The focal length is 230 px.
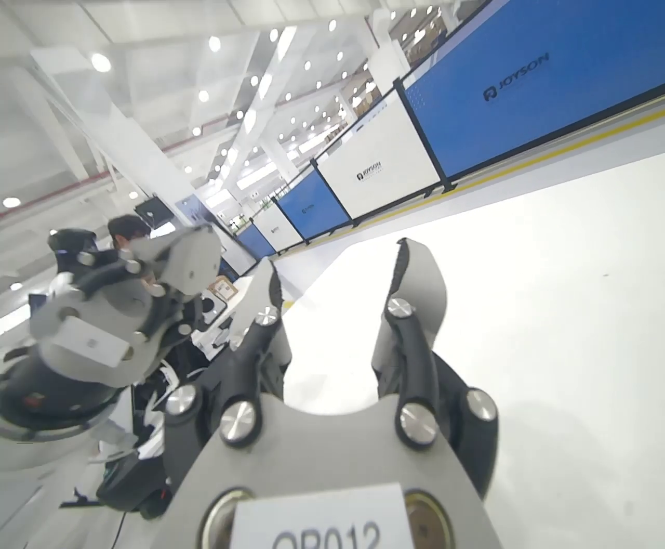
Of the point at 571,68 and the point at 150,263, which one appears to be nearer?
the point at 150,263

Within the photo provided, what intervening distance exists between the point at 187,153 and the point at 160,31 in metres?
2.391

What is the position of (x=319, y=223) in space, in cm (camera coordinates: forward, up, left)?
(322.9, 49.4, 36.8)

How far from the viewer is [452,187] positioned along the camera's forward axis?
6.370 feet

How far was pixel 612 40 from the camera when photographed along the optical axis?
1088mm

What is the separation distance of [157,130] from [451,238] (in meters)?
5.164

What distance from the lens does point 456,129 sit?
167.1cm

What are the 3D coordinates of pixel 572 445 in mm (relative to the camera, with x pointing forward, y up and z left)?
(150, -121, -148)

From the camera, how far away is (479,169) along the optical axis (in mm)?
1749

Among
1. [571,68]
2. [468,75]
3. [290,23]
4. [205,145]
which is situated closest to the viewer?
[571,68]

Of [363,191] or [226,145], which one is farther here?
[226,145]

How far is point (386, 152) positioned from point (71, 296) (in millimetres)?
2215

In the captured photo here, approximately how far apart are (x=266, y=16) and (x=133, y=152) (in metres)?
2.405

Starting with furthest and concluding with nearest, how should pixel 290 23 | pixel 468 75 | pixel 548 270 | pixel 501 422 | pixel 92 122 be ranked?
pixel 290 23 > pixel 92 122 > pixel 468 75 > pixel 548 270 > pixel 501 422

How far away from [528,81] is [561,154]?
45.8 cm

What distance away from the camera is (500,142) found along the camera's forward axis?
156.8 cm

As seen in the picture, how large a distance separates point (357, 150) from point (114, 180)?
4.131m

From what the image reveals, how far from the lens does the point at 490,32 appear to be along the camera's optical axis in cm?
129.4

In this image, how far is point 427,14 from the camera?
431.4cm

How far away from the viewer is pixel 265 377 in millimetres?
71

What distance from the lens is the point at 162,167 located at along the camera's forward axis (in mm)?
2723

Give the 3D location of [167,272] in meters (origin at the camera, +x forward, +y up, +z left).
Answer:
(0.146, -0.009, 0.113)

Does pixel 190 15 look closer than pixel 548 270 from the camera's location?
No
